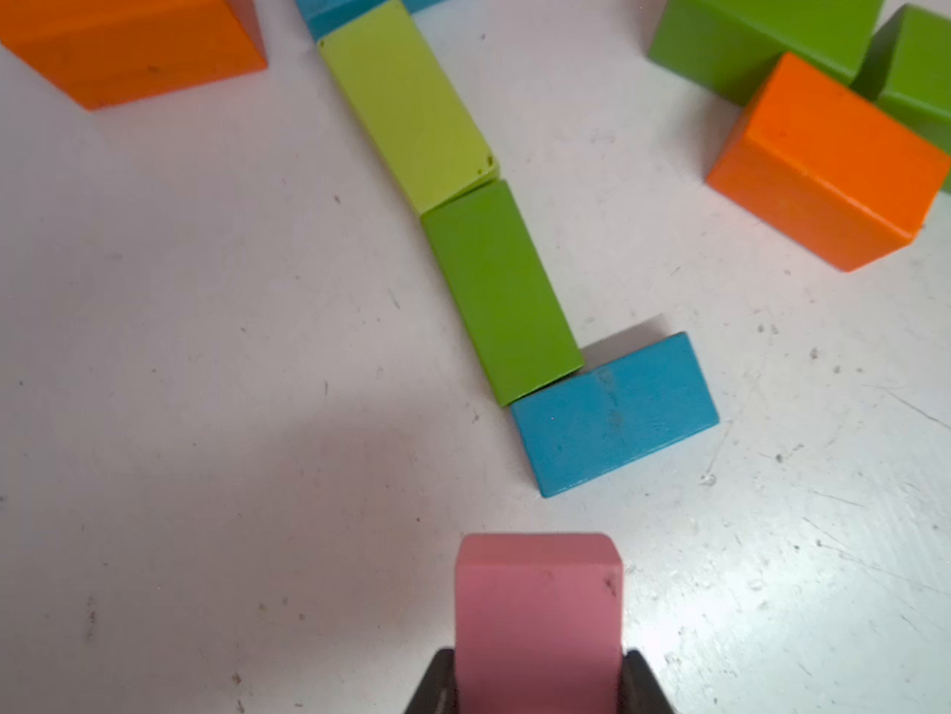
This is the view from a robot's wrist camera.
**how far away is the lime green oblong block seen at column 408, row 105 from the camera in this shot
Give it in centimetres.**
15.2 cm

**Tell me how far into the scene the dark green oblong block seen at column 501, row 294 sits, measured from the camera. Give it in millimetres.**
151 mm

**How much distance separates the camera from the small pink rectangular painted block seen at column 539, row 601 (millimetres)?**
84 mm

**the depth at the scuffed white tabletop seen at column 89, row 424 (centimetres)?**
15.5 cm

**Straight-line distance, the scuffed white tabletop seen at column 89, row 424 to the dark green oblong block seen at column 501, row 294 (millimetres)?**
135 mm

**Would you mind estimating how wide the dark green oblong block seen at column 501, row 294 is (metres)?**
0.028 m

